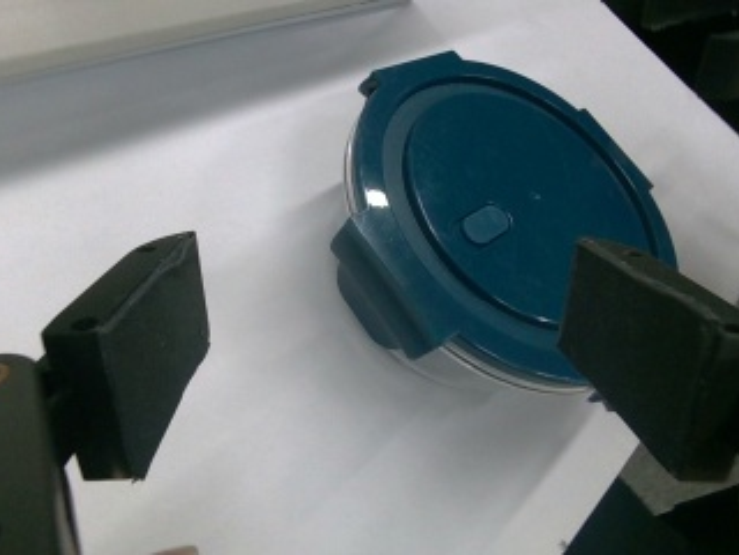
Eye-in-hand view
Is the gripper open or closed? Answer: It is open.
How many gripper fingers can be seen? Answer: Two.
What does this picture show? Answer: A round, clear container with a dark blue clip-on lid sits on a white surface, with the two black fingers of a gripper in front of it.
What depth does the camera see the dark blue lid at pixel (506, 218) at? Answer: ~7.1 in
